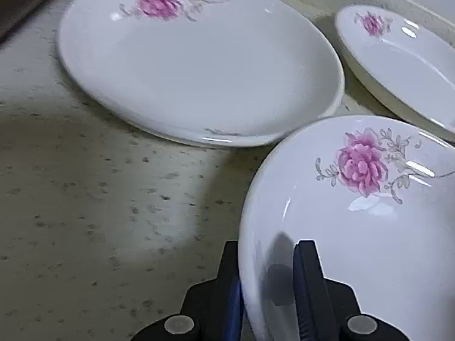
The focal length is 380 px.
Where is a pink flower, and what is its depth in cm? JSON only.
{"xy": [363, 169], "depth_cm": 16.4}
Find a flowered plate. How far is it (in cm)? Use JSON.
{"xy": [189, 56], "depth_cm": 20.9}
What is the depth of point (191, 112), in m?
0.179
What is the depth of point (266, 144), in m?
0.166
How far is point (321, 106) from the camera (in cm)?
19.6
